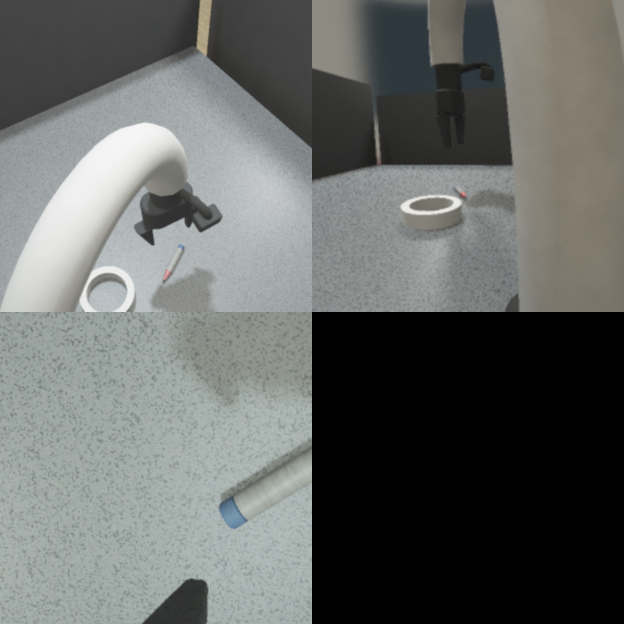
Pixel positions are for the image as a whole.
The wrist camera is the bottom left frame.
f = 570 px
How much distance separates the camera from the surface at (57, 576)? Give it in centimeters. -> 28.6 centimeters
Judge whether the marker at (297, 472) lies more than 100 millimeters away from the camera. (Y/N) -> Y
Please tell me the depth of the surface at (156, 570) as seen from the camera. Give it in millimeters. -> 275 millimeters
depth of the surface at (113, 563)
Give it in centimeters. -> 27.8 centimeters
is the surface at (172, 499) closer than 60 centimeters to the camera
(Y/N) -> Y
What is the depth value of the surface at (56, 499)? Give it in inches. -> 10.9 inches
